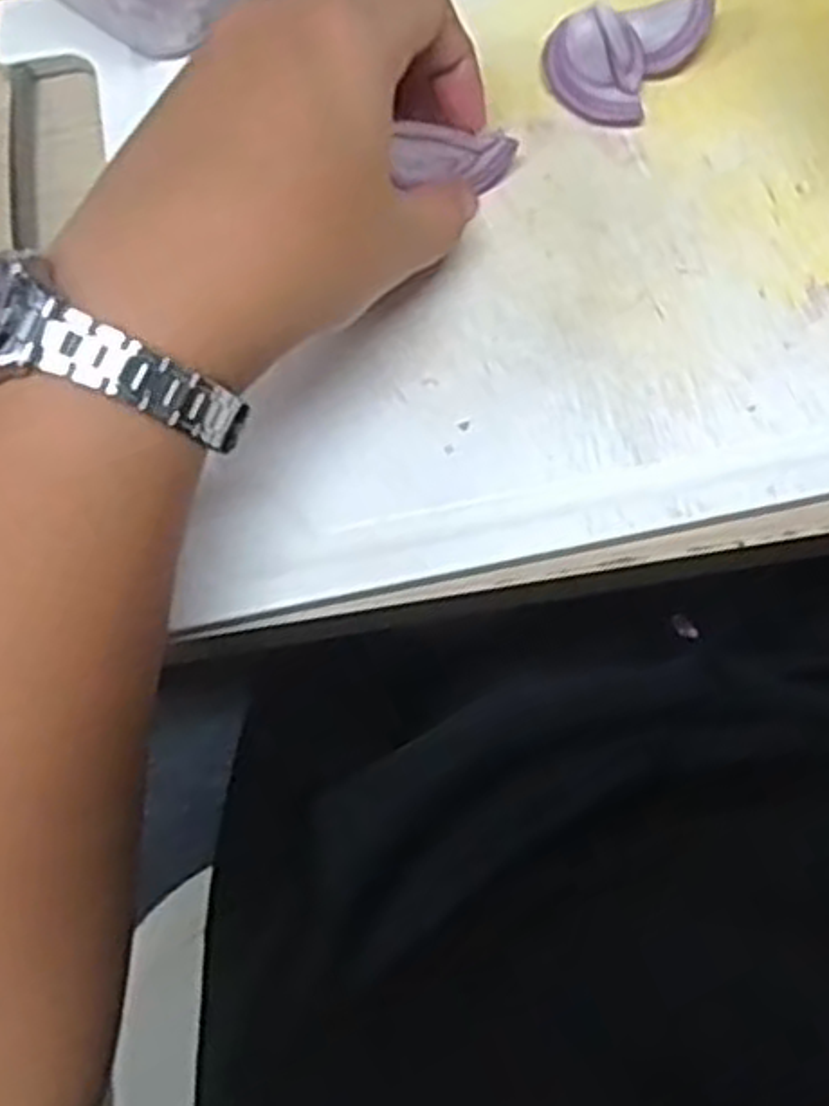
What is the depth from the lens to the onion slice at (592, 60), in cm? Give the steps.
Edges: (595, 5), (595, 126)
True size parallel to the image plane ≈ 3.8 cm
Size in pixels = 126 - 5 = 121 px
Focal length ≈ 1100 px
Depth = focal length · true size / size in pixels = 1100 · 3.8 / 121 = 34.5 cm
